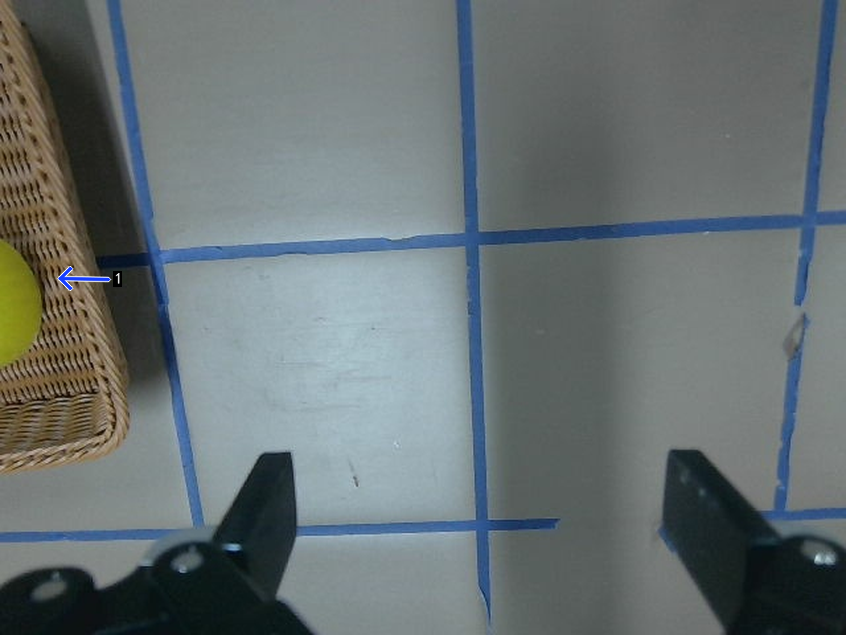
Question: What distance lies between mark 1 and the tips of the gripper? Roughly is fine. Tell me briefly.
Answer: About 16 inches from mark 1.

